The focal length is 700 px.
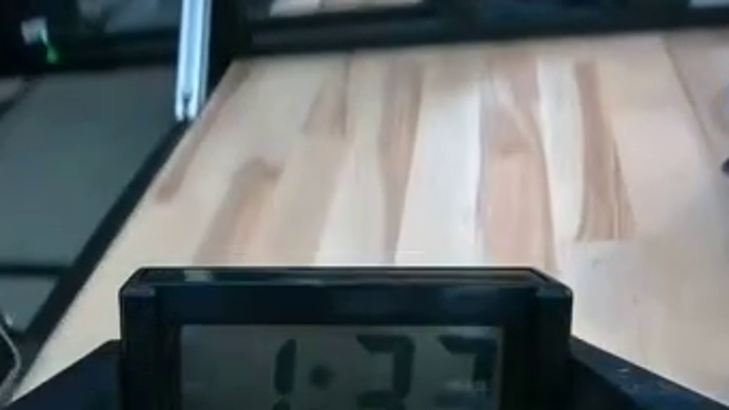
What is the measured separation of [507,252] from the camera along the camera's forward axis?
400mm

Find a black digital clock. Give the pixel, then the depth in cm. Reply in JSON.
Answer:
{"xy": [339, 398], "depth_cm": 9.2}

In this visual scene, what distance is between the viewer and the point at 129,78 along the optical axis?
0.683 m

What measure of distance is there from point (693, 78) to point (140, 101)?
453 millimetres

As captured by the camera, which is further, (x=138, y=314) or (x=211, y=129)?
(x=211, y=129)

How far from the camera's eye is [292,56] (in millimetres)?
661

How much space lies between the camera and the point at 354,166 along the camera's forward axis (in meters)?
0.489

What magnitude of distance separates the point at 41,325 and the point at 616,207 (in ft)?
1.119

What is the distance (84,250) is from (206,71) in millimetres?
231

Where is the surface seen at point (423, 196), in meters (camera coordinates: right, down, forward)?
(0.036, -0.005, 0.451)

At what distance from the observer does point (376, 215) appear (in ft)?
1.439

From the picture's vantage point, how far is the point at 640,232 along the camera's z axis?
0.403 meters

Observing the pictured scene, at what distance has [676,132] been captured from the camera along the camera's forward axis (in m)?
0.483

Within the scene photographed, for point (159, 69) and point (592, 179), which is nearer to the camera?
point (592, 179)

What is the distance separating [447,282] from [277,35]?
23.89 inches

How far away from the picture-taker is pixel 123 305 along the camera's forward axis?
0.294ft

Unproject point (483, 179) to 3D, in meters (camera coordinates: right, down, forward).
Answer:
(0.074, -0.016, 0.460)

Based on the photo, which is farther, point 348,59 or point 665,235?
point 348,59
